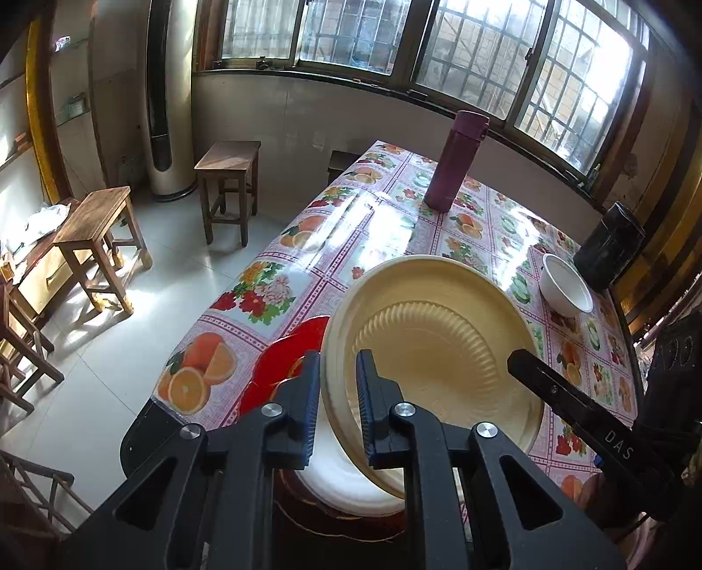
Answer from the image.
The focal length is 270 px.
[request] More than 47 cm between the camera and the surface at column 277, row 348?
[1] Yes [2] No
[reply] [2] No
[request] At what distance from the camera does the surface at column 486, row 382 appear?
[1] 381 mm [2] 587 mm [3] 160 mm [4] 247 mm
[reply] [3] 160 mm
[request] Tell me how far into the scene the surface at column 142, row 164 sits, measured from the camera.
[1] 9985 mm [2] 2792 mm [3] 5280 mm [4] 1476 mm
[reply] [4] 1476 mm
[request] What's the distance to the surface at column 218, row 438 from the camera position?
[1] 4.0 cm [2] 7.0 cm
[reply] [2] 7.0 cm
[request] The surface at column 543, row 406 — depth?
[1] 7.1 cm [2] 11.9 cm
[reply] [2] 11.9 cm
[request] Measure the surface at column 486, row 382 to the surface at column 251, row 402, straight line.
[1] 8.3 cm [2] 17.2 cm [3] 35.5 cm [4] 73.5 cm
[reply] [2] 17.2 cm
